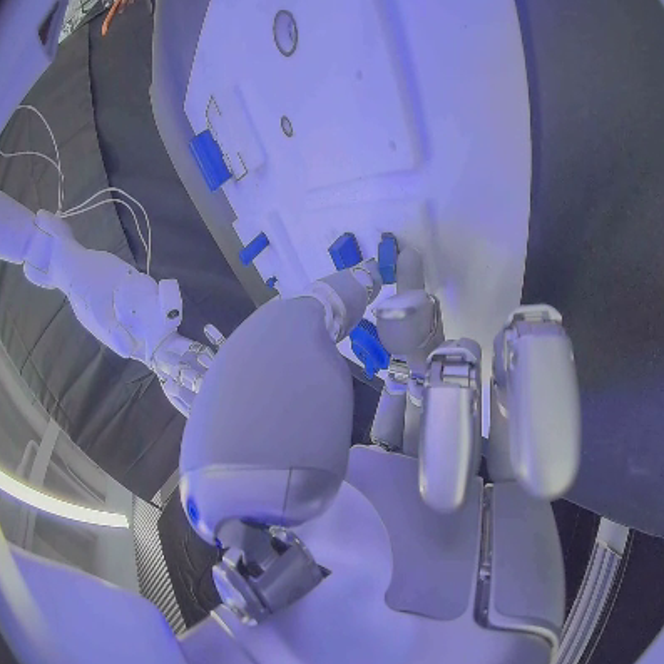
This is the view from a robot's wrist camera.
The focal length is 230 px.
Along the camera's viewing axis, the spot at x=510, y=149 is 61 millimetres out.
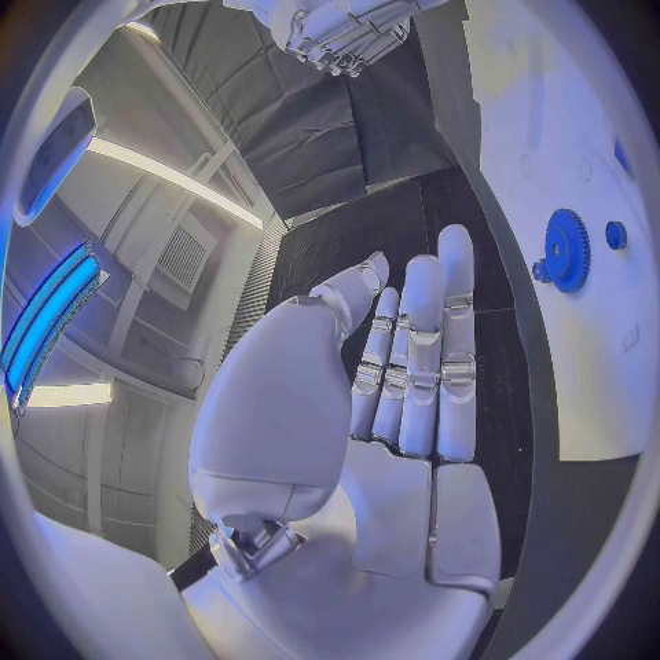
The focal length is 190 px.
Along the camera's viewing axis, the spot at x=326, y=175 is 996 millimetres out.
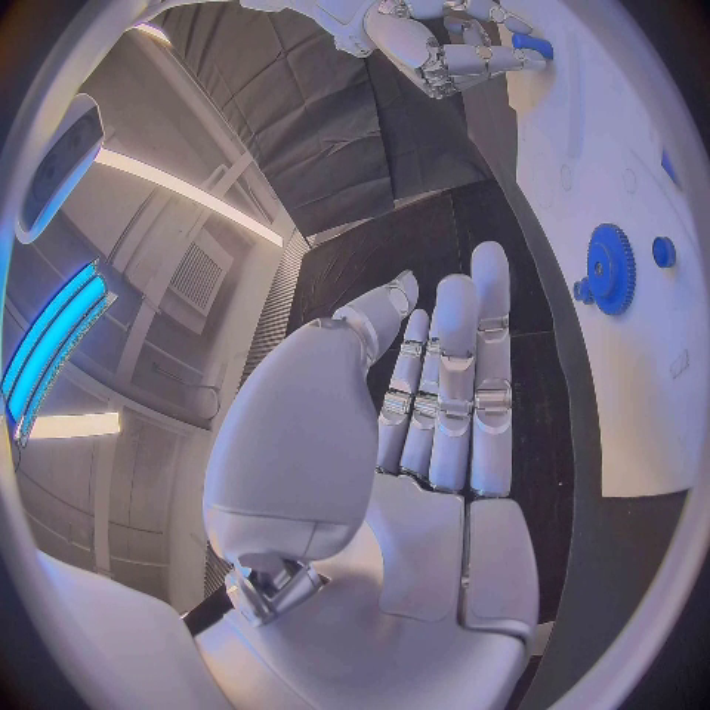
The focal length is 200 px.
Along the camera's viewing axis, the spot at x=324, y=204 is 1107 millimetres out.
